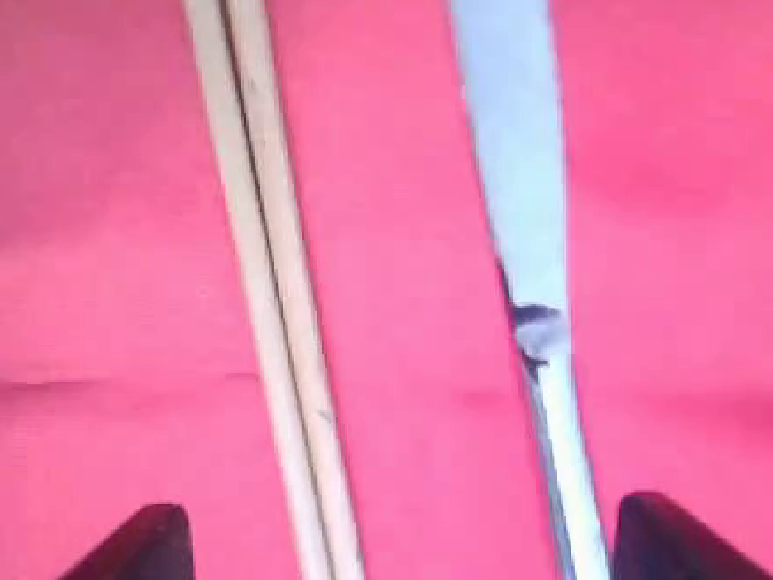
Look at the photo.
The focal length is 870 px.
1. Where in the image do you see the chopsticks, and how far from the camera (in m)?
column 262, row 264, 0.17 meters
